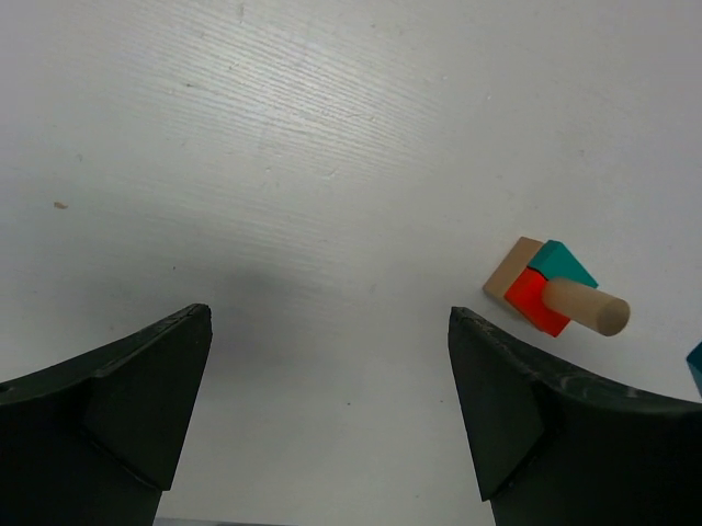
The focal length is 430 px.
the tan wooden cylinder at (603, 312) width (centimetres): 2.3
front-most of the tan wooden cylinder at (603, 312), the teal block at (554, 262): tan wooden cylinder
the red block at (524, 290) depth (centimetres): 29.6
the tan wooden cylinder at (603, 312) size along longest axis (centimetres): 5.2
